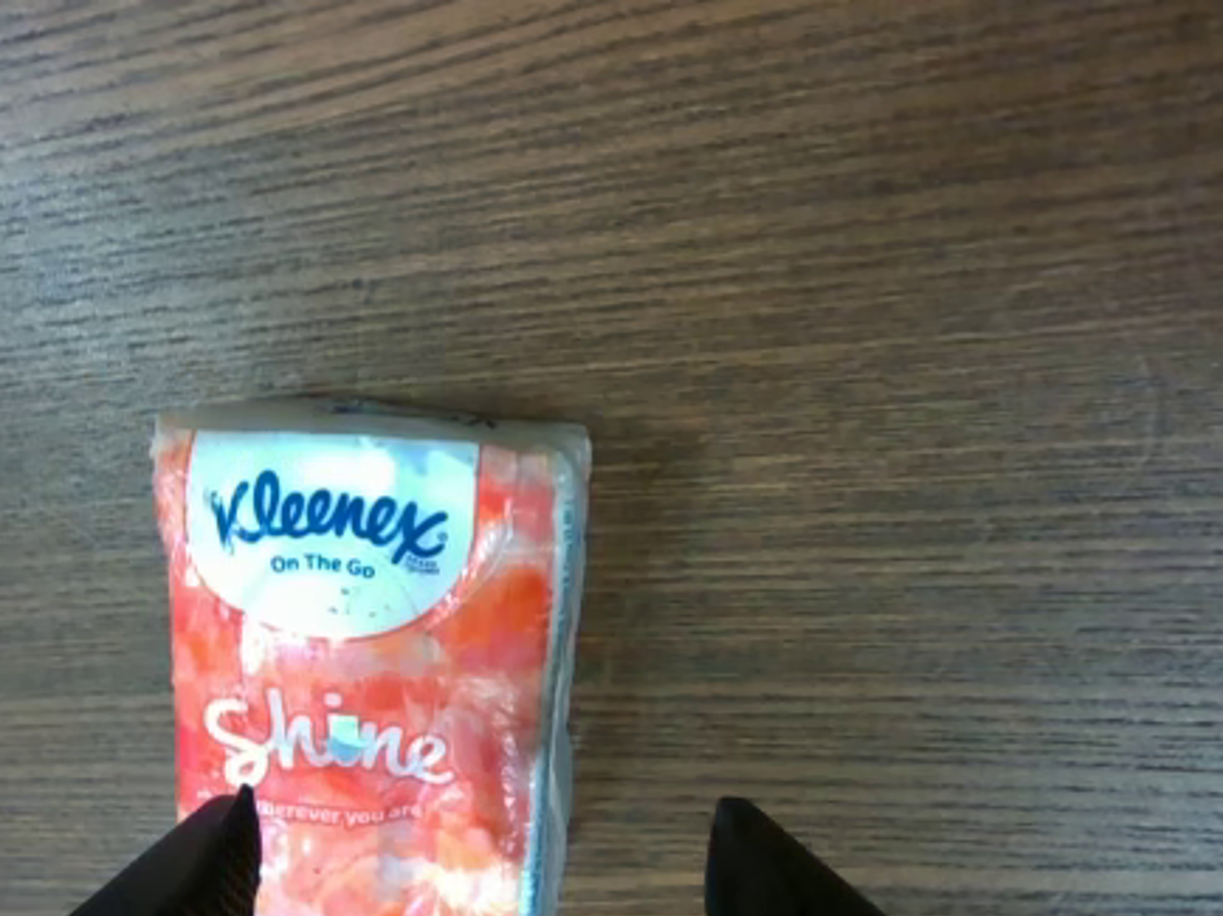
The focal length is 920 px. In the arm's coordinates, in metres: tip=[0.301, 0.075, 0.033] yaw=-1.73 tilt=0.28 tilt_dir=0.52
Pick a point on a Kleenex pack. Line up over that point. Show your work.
Kleenex pack: pixel (364, 677)
Where the gripper would land: (507, 755)
Gap right in the picture ≈ -0.019 m
Gap up in the picture ≈ 0.008 m
Picture right, in the arm's axes = (cos(yaw), sin(yaw)) = (cos(-1.73), sin(-1.73)) = (-0.159, -0.987)
Picture up, in the arm's axes = (-sin(yaw), cos(yaw)) = (0.987, -0.159)
Move = gap right × picture right + gap up × picture up = -0.019 × (-0.159, -0.987) + 0.008 × (0.987, -0.159) = (0.011, 0.017) m
Target = tip + move = (0.301, 0.075) + (0.011, 0.017) = (0.312, 0.092) m
Distance to move = √(0.011² + 0.017²) = 0.02025 m
Lined up before the move (within 0.02 m)? 0.02025 ≥ 0.02, so no
